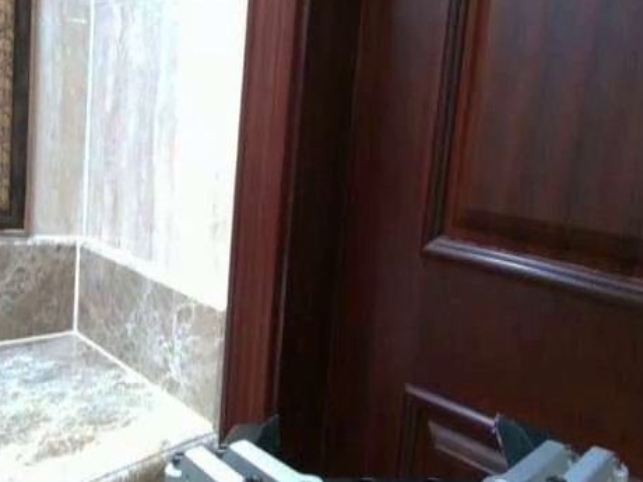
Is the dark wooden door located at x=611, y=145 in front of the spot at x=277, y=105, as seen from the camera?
yes

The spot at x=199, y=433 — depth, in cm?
About 55.2 cm from the camera.

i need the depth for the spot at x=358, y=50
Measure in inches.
That's 22.3 in.

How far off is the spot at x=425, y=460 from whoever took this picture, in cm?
Looks like 50.6 cm.

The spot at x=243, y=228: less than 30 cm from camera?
no

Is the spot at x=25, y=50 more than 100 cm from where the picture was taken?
no

